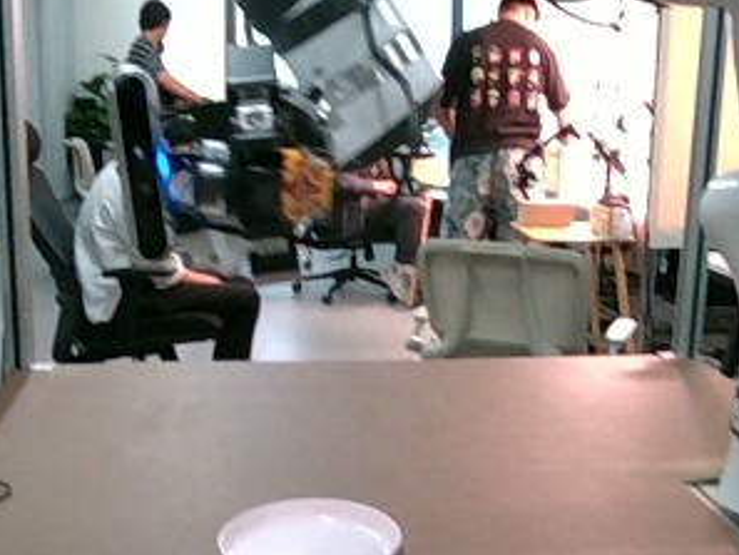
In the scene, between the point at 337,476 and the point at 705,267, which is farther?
the point at 705,267

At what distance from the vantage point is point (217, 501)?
1.132 metres

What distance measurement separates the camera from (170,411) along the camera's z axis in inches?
57.10

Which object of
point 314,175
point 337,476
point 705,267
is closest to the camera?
point 314,175

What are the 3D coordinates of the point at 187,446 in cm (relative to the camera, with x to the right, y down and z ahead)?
(-24.1, 22.7, 130.8)

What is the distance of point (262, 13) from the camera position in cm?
72.8

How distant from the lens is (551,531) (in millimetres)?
1058

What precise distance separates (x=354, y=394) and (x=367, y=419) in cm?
11.7

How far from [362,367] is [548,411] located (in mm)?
384

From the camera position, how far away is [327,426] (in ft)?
4.574

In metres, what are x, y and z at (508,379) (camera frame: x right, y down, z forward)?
(0.239, 0.174, 1.634)

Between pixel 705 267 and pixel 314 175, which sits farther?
pixel 705 267

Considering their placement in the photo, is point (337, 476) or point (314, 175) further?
point (337, 476)

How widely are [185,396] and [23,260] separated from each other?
34.7cm

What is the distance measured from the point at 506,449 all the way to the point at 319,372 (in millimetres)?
465

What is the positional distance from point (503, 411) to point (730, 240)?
0.504 meters

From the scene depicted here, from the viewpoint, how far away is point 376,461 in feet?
4.138

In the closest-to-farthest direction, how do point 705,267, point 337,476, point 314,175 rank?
point 314,175 → point 337,476 → point 705,267

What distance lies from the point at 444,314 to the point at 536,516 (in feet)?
4.727

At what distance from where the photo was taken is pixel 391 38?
2.367 ft

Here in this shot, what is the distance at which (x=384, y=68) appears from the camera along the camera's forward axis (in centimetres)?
72.0

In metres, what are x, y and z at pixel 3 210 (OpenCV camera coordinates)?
(-0.573, -0.105, 1.558)

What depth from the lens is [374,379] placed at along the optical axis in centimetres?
162.7
